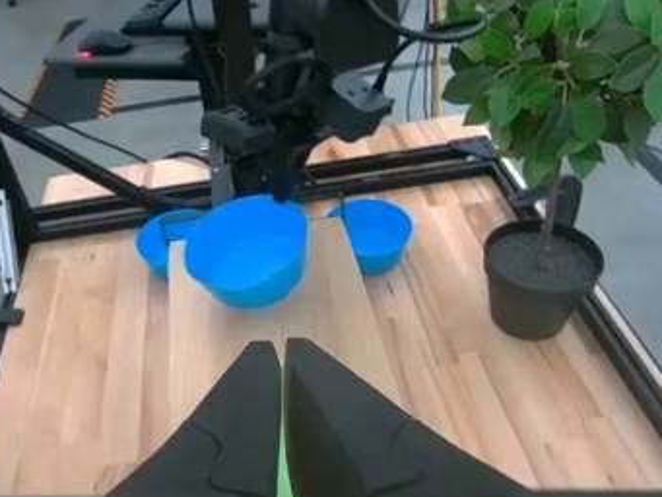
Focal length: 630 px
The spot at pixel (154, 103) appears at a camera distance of 294 cm.
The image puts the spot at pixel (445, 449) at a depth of 7 cm.
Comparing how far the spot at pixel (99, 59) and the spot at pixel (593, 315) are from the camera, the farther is the spot at pixel (99, 59).
